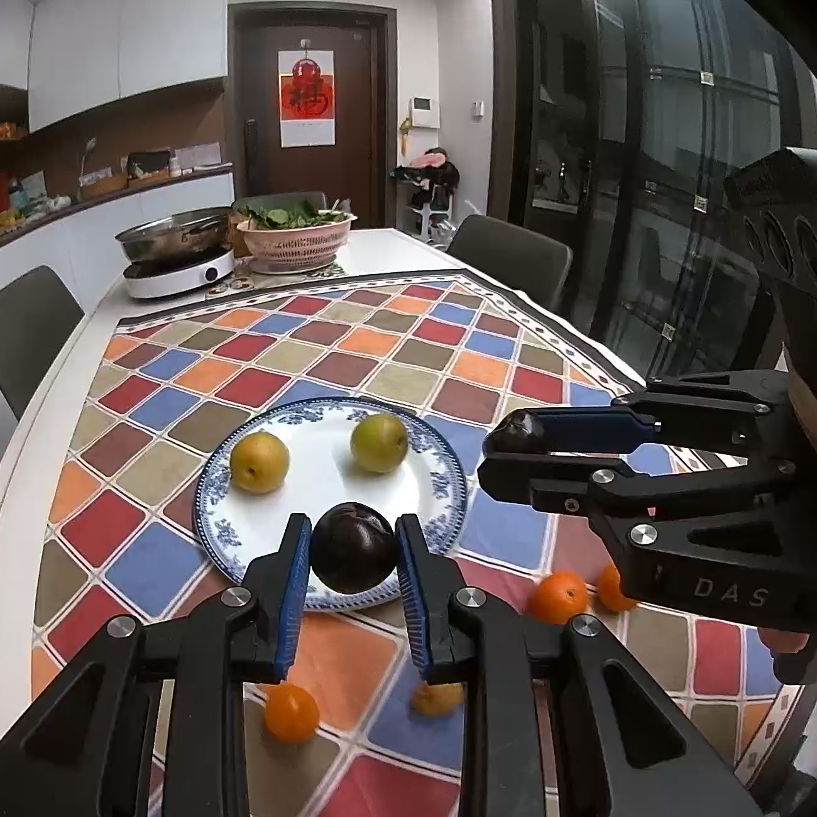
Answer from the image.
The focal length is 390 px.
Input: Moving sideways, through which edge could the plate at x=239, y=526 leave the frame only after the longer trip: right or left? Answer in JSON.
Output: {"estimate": "right"}
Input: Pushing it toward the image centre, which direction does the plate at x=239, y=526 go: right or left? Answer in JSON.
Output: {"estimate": "right"}
